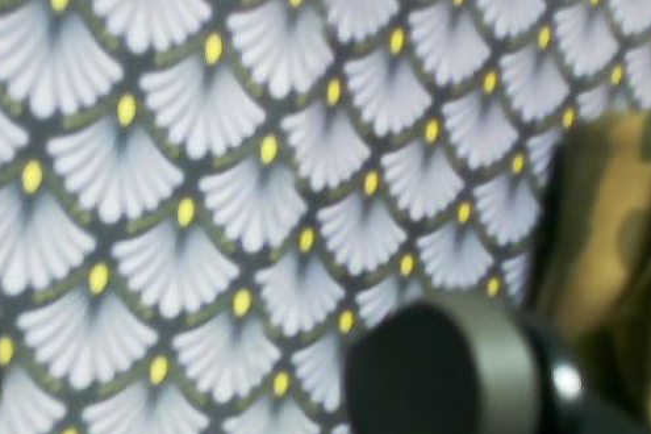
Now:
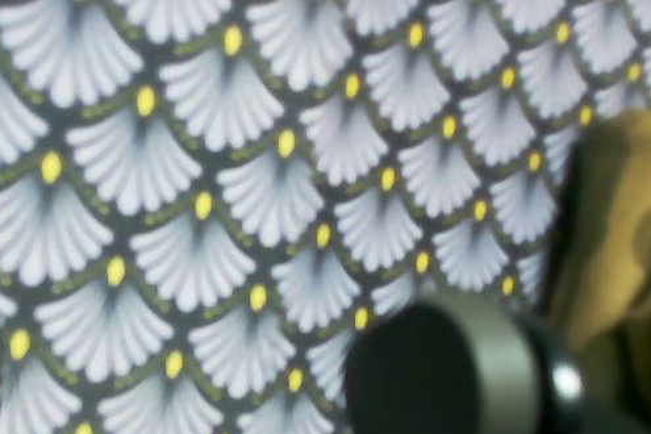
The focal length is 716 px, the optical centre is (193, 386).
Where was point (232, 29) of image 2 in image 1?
[212, 38]
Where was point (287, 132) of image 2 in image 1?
[269, 138]
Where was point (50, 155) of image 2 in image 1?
[31, 165]
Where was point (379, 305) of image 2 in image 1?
[364, 308]
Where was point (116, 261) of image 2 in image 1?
[98, 268]
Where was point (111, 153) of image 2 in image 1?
[92, 161]
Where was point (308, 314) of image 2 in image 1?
[292, 319]
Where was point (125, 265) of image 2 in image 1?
[108, 272]
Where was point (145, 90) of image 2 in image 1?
[125, 99]
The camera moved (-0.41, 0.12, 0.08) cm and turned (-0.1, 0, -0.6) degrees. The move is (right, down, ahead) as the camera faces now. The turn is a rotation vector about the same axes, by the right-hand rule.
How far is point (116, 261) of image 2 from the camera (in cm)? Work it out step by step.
Match in image 1: (98, 268)
Lens distortion: small
With the camera's turn undone = (98, 268) rotated by (0.1, 0, 0.6) degrees = (99, 266)
Disparity in x = 99 - 116 = -17 px
Pixels from centre = 99 - 193 = -94 px
Depth = (focal length * move right - pixels from centre * move ahead) / disparity = (716 * (-0.41) - (-94) * 0.08) / (-17) = (-293.56 - (-7.52)) / (-17) = -286.04 / (-17) = 16.8 cm
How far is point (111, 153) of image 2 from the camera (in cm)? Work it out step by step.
Match in image 1: (92, 161)
Lens distortion: small
With the camera's turn undone = (92, 161) rotated by (0.1, 0, 0.6) degrees = (94, 159)
Disparity in x = 94 - 111 = -17 px
Pixels from centre = 94 - 193 = -99 px
Depth = (focal length * move right - pixels from centre * move ahead) / disparity = (716 * (-0.41) - (-99) * 0.08) / (-17) = (-293.56 - (-7.92)) / (-17) = -285.64 / (-17) = 16.8 cm
